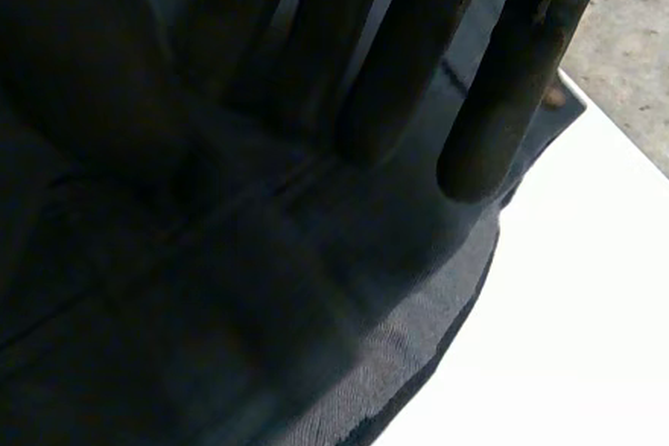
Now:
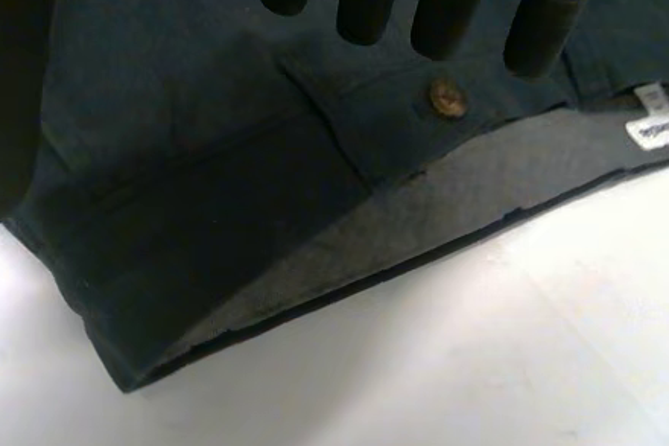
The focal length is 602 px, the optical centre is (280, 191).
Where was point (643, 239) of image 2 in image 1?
out of view
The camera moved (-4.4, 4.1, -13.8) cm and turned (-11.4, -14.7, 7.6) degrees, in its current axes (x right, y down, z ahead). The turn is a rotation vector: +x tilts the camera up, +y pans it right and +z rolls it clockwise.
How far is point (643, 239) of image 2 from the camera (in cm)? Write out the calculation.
Same point in image 1: out of view, so can't triangulate
Depth by eye ≈ 25.7 cm
